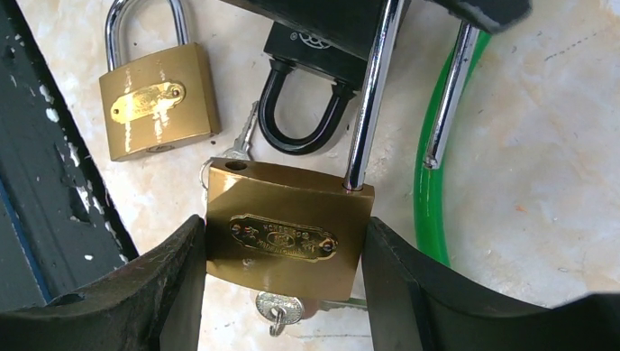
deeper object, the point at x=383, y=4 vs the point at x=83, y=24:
The point at x=83, y=24
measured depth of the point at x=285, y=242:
13.5 centimetres
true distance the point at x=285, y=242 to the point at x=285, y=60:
8.9 centimetres
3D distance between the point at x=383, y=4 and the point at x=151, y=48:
16.1 centimetres
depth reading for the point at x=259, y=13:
11.8 centimetres
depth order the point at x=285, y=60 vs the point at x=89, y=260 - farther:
The point at x=89, y=260
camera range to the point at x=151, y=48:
22.6 centimetres
